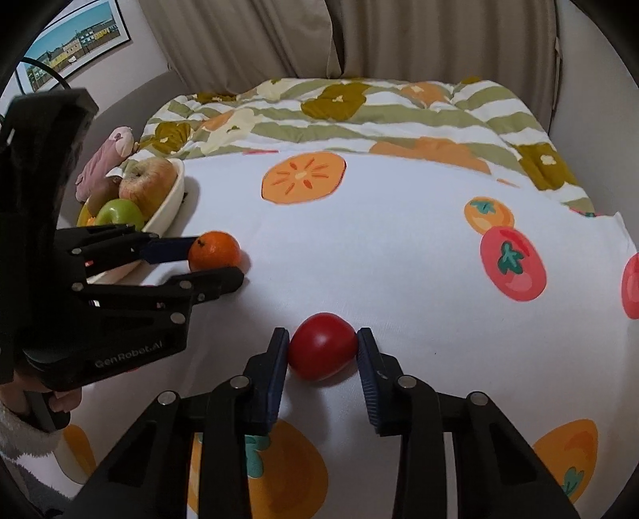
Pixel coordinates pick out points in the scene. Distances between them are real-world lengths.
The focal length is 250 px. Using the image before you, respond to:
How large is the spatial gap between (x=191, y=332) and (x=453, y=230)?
202 millimetres

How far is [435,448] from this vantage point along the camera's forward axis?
0.047 metres

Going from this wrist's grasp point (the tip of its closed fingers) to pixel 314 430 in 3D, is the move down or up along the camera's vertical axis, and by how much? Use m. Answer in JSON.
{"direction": "down", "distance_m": 0.046}

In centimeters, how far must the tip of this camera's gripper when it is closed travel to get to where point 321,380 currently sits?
2.2

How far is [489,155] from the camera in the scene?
1.382 ft

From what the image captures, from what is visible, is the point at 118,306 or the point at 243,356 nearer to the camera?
the point at 118,306

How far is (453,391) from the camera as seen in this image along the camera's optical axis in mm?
105

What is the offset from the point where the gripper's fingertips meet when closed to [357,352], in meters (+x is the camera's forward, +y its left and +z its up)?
(-0.012, -0.018, -0.003)

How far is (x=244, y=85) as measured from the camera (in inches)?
43.96

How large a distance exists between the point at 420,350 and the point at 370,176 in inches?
6.00

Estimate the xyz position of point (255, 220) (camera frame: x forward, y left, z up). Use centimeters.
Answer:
(20.0, 5.5, 4.5)

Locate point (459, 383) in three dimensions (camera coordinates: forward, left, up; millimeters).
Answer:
(106, -74, -59)

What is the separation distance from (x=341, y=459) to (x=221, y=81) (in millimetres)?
1720

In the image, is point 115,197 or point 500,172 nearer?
point 115,197

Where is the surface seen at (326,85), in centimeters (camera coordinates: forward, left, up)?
(75.9, -2.7, 73.7)

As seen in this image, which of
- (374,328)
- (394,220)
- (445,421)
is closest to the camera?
(445,421)

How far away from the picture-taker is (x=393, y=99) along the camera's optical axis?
0.561 metres

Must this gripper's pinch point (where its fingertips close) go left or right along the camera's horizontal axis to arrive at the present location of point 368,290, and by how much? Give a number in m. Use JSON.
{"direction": "right", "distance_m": 0.028}

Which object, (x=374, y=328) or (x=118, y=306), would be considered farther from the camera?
(x=374, y=328)

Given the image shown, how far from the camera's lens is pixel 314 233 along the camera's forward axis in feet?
0.584

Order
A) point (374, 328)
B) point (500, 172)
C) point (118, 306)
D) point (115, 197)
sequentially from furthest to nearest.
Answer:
point (500, 172)
point (115, 197)
point (374, 328)
point (118, 306)

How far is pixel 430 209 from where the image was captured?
6.74 inches

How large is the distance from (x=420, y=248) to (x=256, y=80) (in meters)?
1.474

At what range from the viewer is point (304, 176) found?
0.220 meters

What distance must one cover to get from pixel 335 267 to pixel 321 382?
0.073 meters

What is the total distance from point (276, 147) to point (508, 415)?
0.745m

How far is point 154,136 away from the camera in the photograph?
2.827ft
